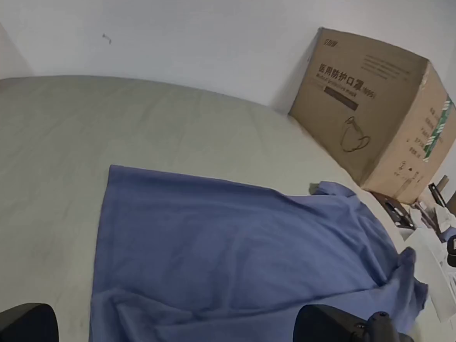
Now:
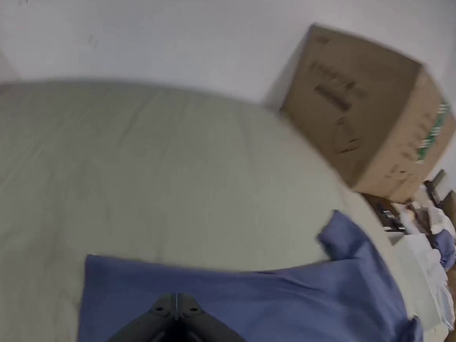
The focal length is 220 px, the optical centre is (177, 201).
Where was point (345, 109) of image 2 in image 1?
[354, 108]
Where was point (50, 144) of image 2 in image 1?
[62, 126]
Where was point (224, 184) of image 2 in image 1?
[241, 170]
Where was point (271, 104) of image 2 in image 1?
[279, 108]
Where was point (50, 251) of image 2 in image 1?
[57, 221]
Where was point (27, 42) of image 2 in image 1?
[42, 37]
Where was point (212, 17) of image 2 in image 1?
[224, 20]
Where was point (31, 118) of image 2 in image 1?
[44, 104]
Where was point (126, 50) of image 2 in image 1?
[139, 49]
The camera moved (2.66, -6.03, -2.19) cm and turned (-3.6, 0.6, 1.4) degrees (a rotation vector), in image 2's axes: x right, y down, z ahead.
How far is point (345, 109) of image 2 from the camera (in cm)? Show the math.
Same point in image 1: (354, 108)
Lens distortion: too large to triangulate
Depth ≈ 58.9 cm
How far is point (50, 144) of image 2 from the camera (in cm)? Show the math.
Same point in image 1: (62, 126)
Lens distortion: too large to triangulate
Depth ≈ 45.2 cm
